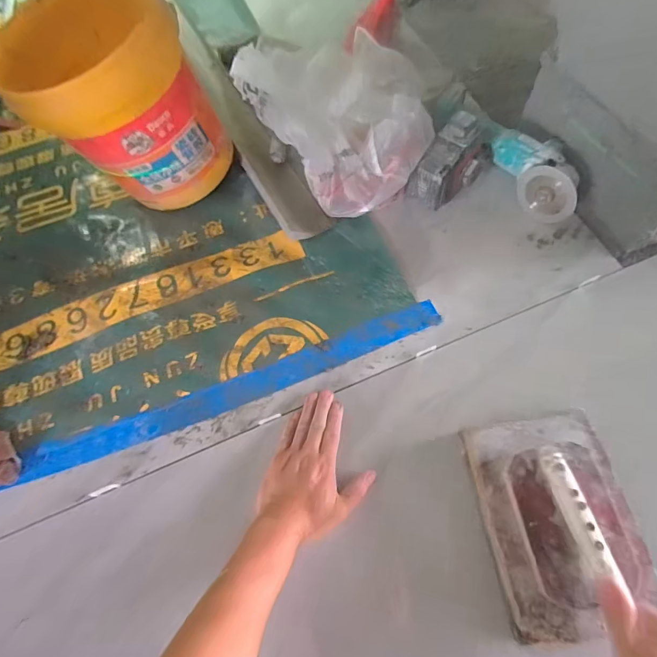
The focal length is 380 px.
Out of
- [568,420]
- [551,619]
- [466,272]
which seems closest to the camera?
[551,619]

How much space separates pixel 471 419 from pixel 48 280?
2.283ft

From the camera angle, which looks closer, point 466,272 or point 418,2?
point 466,272

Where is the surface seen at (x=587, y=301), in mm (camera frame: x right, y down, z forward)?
(389, -40, 548)

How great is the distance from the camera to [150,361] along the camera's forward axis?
583 mm

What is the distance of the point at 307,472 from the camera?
1.541ft

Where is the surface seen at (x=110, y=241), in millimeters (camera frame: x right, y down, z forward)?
(-378, -153, 698)

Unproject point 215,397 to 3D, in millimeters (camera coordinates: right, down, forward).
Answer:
(-158, 98, 562)

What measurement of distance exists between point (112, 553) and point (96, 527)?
0.122ft

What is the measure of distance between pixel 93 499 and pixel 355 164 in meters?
0.578

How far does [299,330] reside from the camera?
586 millimetres

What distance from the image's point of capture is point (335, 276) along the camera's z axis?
61.6 centimetres

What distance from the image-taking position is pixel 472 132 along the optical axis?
57.0 centimetres

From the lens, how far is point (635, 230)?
0.550m

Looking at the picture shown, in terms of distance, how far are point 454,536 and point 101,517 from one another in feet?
1.446

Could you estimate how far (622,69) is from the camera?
45.3 centimetres

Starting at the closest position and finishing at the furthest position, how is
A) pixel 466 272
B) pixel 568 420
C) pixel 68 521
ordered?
1. pixel 568 420
2. pixel 68 521
3. pixel 466 272

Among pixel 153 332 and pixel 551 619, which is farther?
pixel 153 332

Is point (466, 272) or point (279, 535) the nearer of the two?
point (279, 535)

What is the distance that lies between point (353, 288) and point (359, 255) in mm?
61

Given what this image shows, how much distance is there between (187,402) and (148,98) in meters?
0.429

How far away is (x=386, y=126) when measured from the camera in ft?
1.823

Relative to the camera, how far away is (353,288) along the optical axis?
0.601 meters
